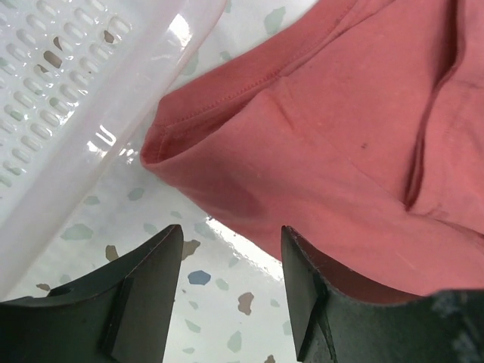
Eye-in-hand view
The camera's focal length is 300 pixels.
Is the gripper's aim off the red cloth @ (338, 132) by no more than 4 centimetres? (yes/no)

no

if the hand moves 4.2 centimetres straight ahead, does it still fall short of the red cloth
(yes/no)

yes

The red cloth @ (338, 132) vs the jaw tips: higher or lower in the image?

higher

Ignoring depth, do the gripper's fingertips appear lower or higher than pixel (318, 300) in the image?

higher

